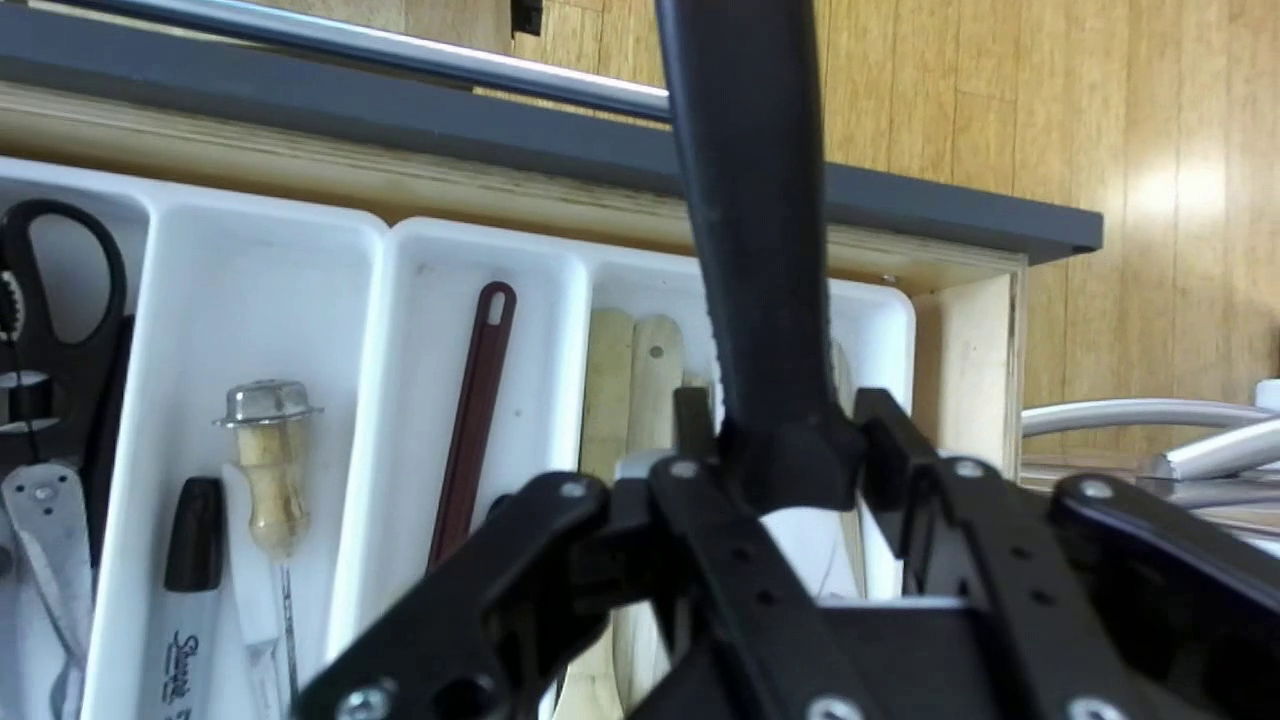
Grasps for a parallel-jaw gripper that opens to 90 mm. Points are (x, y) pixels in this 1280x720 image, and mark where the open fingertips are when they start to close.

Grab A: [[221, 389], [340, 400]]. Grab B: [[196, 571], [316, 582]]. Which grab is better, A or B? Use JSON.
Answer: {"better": "A", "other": "slips"}

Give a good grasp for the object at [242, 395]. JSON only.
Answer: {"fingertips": [[229, 472], [331, 470]]}

